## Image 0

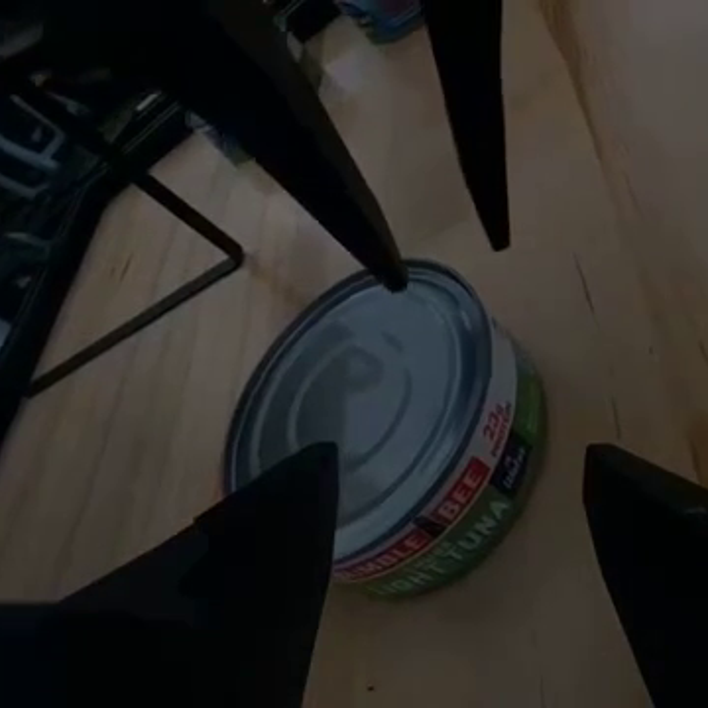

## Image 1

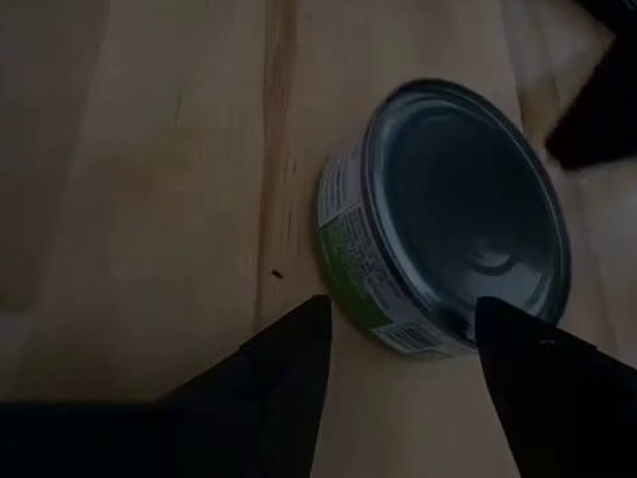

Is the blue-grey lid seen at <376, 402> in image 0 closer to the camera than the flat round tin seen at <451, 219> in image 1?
no

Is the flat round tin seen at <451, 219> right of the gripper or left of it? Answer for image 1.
right

